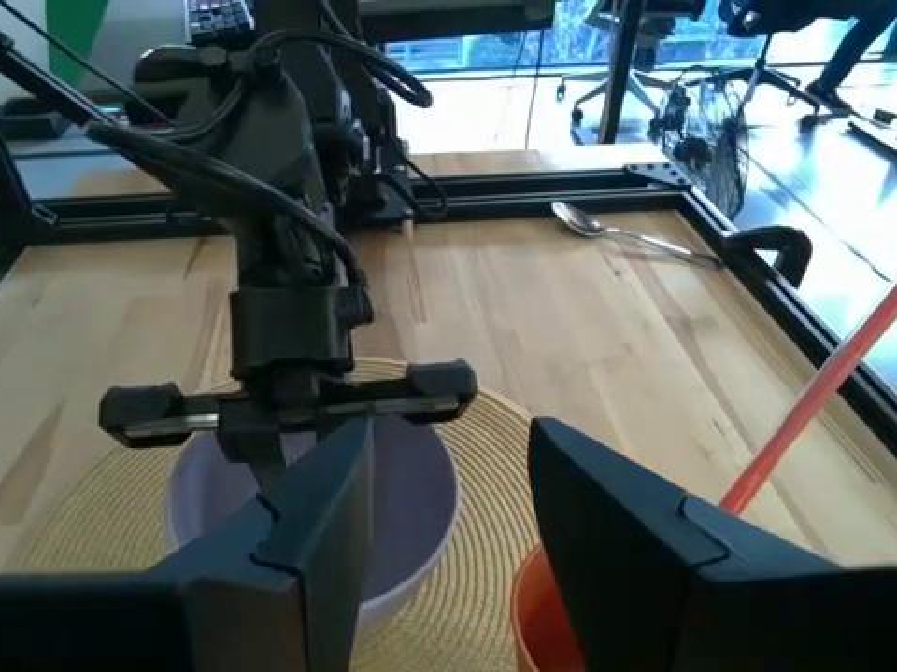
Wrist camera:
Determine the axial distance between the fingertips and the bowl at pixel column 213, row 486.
approximately 0.189 m
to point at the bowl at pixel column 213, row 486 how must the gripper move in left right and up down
0.115 m left / 0.140 m down
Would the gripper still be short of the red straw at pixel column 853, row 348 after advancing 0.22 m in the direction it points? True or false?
false
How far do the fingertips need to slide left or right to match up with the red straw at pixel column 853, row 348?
0.140 m right
